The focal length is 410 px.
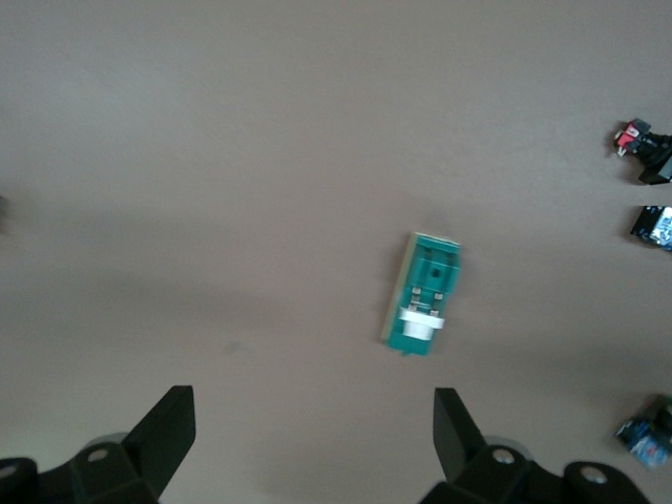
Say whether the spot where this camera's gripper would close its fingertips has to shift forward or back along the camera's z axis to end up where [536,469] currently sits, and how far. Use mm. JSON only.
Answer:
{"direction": "back", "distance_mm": 60}

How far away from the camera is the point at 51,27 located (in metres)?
0.391

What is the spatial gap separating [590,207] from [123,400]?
1.816 feet

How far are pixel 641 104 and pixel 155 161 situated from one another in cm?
49.2

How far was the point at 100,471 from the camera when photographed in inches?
3.91

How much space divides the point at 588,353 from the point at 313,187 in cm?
35.5

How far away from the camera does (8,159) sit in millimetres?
413

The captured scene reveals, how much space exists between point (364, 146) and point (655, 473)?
507mm

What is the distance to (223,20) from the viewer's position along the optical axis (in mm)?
390

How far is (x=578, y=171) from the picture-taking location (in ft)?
1.362

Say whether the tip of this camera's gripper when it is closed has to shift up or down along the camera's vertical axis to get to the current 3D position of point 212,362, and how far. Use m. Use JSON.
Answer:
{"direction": "down", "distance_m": 0.056}

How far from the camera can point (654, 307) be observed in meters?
0.440

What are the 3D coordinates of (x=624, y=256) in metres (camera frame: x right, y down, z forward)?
(0.304, 0.000, 0.431)

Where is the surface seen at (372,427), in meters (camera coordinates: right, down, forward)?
(0.038, 0.197, 0.466)

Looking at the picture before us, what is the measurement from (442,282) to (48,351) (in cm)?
43.4

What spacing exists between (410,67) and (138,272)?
351mm

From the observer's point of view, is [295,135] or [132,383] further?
[132,383]

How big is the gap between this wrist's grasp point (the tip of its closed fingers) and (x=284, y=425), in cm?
33.3

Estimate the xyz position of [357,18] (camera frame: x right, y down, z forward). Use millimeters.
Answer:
(18, -230, 390)

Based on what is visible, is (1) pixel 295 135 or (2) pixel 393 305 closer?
(1) pixel 295 135

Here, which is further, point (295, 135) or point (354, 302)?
point (354, 302)

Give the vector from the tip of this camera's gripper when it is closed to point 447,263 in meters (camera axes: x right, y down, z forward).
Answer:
(0.113, -0.056, 0.223)

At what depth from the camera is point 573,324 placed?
44.4 cm

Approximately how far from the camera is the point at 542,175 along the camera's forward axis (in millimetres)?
416

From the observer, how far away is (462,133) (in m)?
0.409
